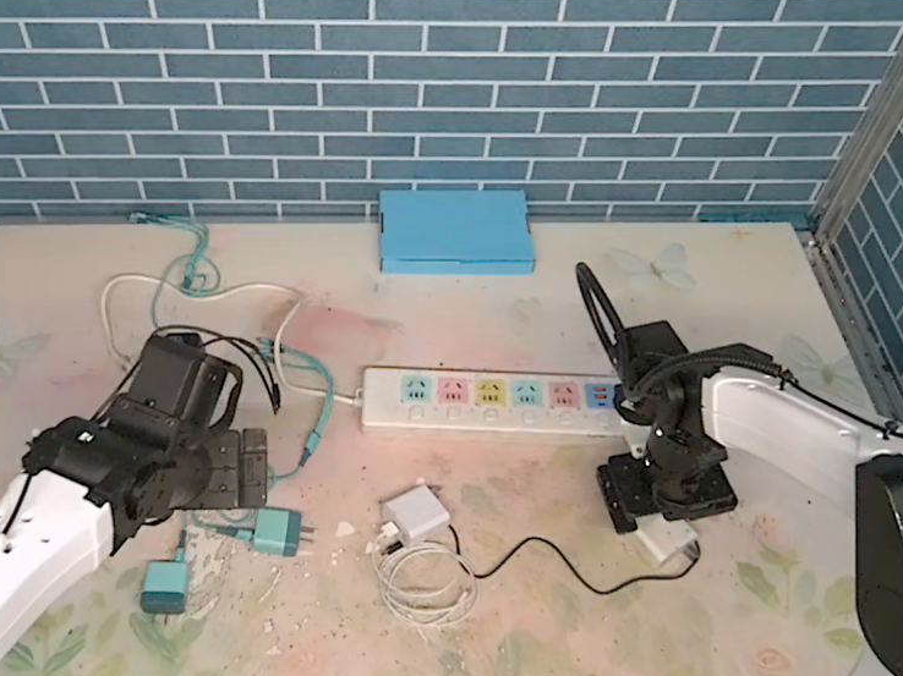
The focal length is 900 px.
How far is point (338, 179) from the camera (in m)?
1.23
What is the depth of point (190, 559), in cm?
92.8
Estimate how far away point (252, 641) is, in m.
0.88
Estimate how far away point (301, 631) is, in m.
0.88
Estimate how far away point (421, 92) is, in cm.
112.1
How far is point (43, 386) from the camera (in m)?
1.08
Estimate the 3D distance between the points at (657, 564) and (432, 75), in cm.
61.3
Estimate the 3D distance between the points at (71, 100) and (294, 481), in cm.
54.9
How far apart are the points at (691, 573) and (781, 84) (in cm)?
61.0
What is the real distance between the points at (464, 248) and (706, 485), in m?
0.48
